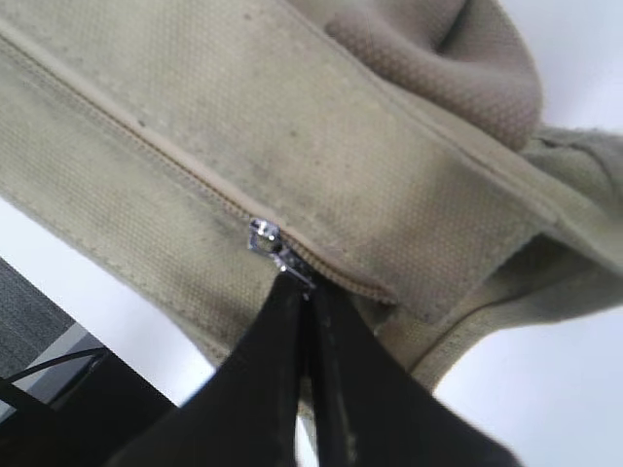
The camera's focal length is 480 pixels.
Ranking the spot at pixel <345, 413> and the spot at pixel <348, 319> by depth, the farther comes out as the spot at pixel <348, 319>.
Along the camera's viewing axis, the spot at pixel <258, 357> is eight centimetres out.
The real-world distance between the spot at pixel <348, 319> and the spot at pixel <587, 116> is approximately twenty-two centimetres.
